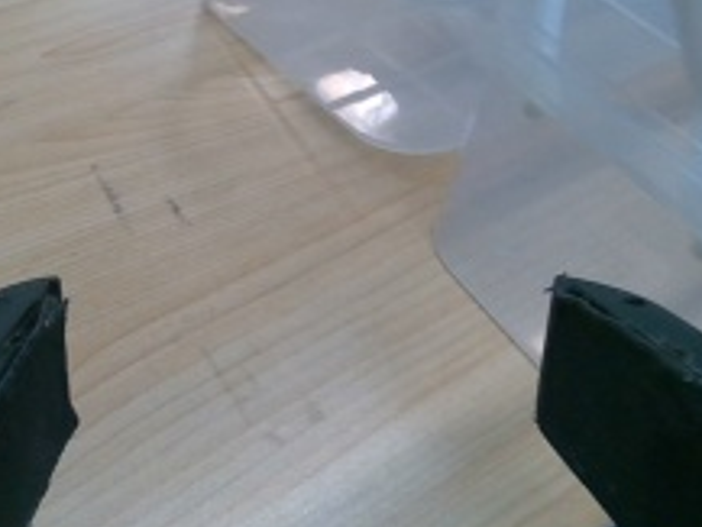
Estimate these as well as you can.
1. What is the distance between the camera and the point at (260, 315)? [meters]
Around 0.252 meters.
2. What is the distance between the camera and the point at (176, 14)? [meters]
Around 0.350 meters.
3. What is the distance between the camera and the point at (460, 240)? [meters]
Around 0.268 meters.
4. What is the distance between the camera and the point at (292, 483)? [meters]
Around 0.217 meters.
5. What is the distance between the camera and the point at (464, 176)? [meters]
Around 0.254 meters.
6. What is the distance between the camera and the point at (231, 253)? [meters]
Around 0.266 meters.
